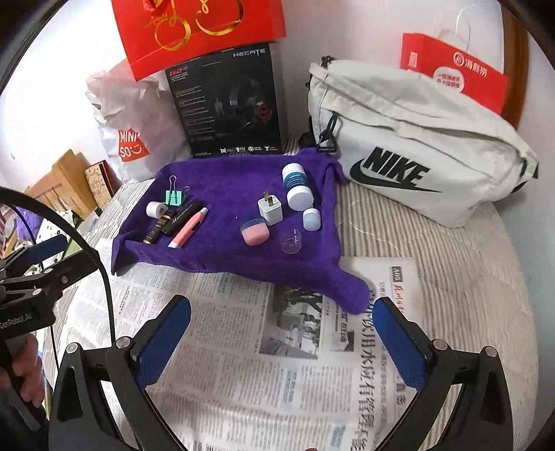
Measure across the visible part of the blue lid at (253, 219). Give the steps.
Actual span: about 3.2 cm
Opposite edges: (240, 225), (262, 217)
Span in the image = sqrt((262 - 240)^2 + (225 - 217)^2) = 23 px
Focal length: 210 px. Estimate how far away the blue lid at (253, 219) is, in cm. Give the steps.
Depth = focal length * actual span / span in the image = 210 * 3.2 / 23 = 29.2 cm
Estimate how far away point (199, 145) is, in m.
0.41
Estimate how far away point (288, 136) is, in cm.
46.8
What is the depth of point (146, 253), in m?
0.26
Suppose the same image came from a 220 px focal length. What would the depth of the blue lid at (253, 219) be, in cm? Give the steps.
Depth = focal length * actual span / span in the image = 220 * 3.2 / 23 = 30.6 cm
